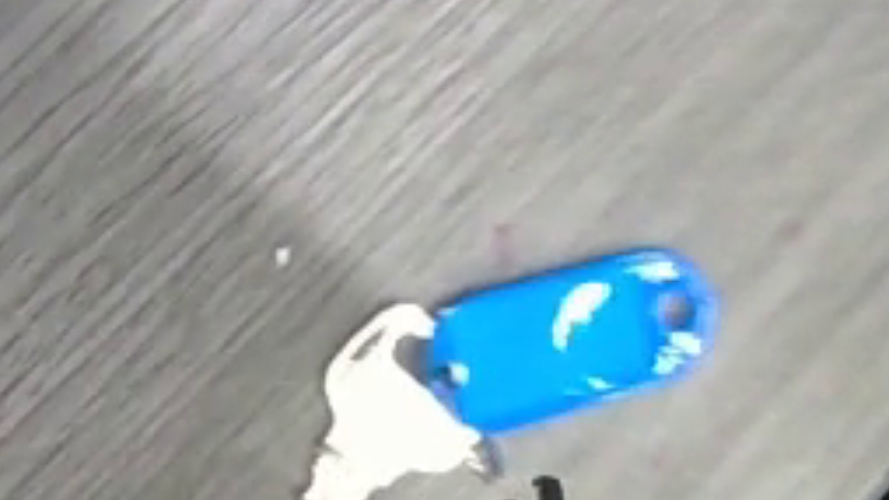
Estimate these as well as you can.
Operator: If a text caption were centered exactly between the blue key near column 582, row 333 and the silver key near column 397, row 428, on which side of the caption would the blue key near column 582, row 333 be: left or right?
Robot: Right
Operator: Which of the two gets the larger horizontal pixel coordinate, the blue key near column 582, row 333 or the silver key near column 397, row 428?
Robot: The blue key
